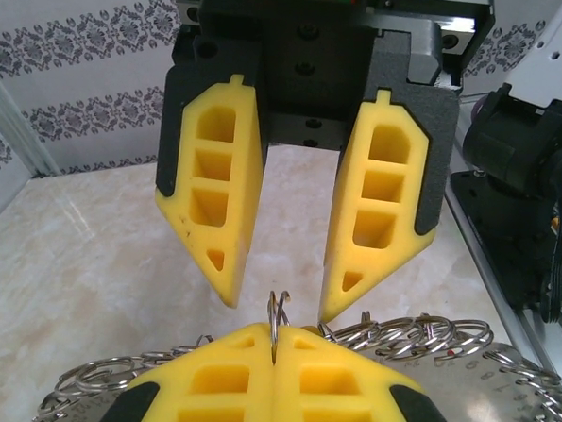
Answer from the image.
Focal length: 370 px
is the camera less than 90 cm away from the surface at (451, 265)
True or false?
true

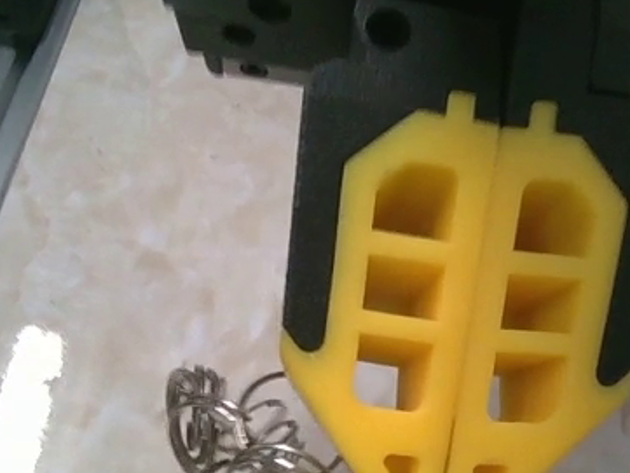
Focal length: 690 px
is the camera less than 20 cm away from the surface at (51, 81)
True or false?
false

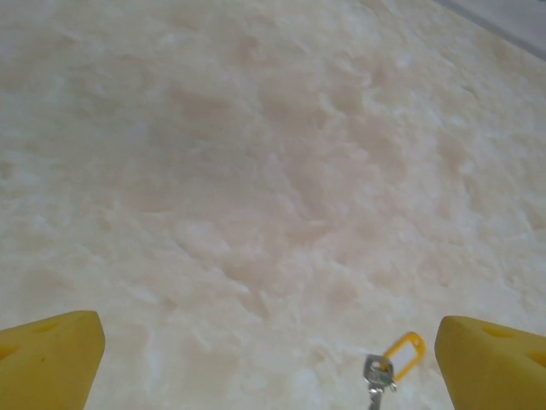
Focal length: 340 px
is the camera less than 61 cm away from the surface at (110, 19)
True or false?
true

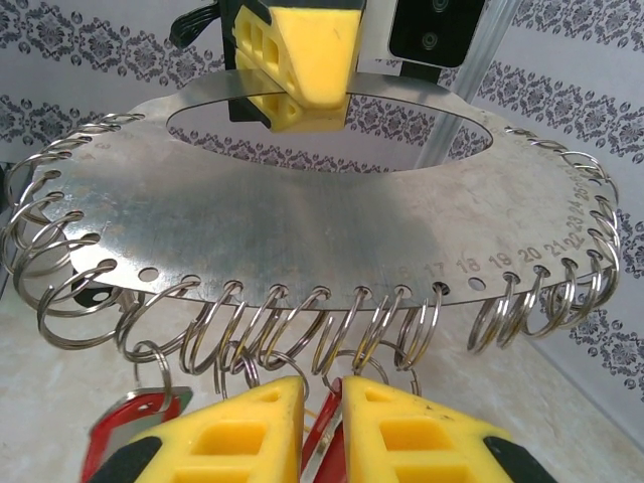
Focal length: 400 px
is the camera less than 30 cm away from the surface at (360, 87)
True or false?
true

